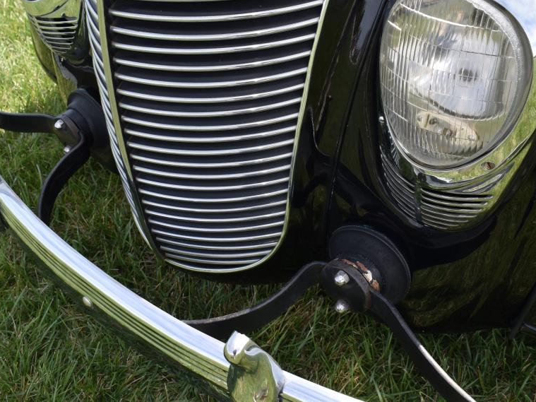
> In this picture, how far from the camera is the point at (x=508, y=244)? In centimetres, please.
107.8 cm
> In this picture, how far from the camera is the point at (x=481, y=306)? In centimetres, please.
114.8 cm
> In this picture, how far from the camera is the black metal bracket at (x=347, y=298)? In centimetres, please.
112.9 cm
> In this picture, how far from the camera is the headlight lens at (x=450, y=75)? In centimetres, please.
98.0 cm
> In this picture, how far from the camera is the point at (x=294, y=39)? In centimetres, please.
108.6 cm
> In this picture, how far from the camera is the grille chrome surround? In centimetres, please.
111.7 cm
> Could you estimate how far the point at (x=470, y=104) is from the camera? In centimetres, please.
98.3 cm
